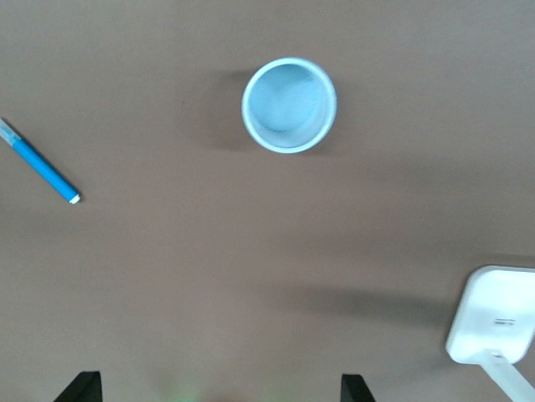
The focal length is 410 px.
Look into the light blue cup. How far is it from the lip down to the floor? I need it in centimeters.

8.9

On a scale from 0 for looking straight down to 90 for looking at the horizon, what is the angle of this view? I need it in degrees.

19

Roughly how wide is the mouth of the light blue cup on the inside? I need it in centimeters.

8.3

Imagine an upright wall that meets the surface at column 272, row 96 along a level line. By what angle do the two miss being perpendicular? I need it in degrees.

0

